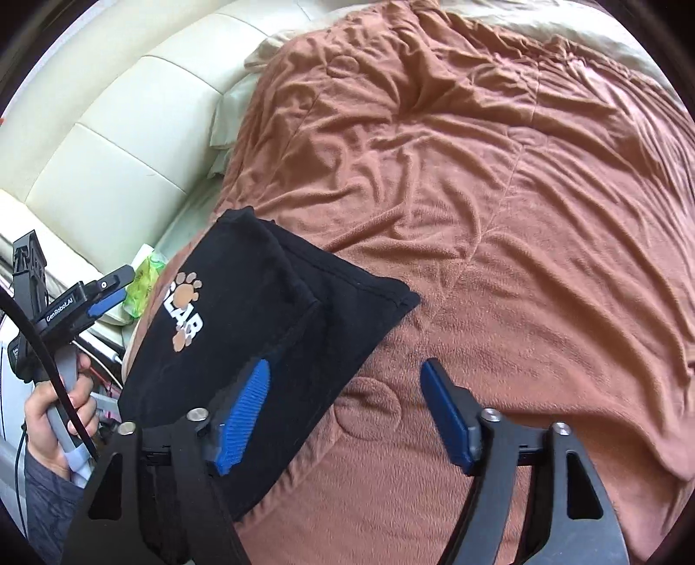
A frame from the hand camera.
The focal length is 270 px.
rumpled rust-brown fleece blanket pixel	column 500, row 196
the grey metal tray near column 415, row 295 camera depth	can't see any grey metal tray
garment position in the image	column 261, row 317
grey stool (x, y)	no grey stool visible
